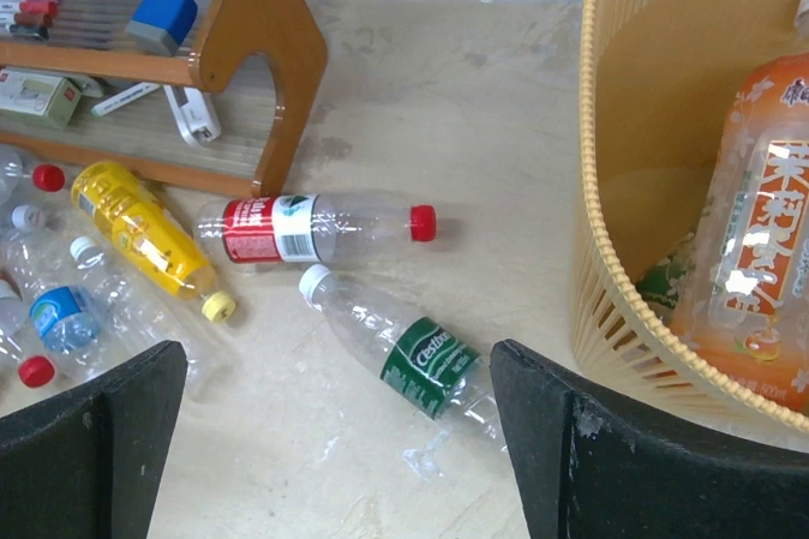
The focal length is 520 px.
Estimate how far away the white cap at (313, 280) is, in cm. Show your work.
Physical size ≈ 3.6 cm
Endpoints: (307, 303), (319, 264)
Size in pixels = √((319 − 307)² + (303 − 264)²) = 41 px
Depth = focal length × physical size ÷ size in pixels = 520 × 3.6 ÷ 41 = 45.7 cm
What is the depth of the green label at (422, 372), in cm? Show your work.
Physical size ≈ 6.1 cm
Endpoints: (405, 397), (451, 333)
Size in pixels = √((451 − 405)² + (397 − 333)²) = 79 px
Depth = focal length × physical size ÷ size in pixels = 520 × 6.1 ÷ 79 = 40.2 cm
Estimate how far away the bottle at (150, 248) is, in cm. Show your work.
Physical size ≈ 5.7 cm
Endpoints: (134, 264), (176, 224)
Size in pixels = √((176 − 134)² + (264 − 224)²) = 58 px
Depth = focal length × physical size ÷ size in pixels = 520 × 5.7 ÷ 58 = 51.1 cm
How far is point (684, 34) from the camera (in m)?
0.284
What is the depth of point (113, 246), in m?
0.550
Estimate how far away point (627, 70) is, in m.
0.295
